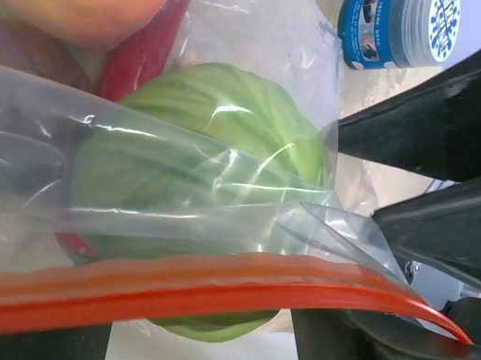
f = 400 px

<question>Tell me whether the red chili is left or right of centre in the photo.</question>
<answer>left</answer>
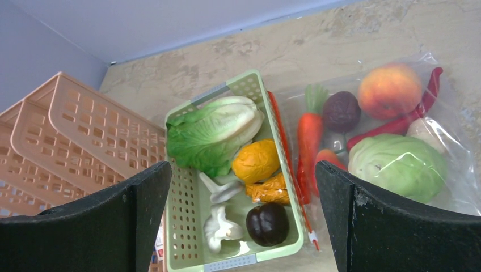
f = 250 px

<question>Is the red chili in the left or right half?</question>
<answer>right</answer>
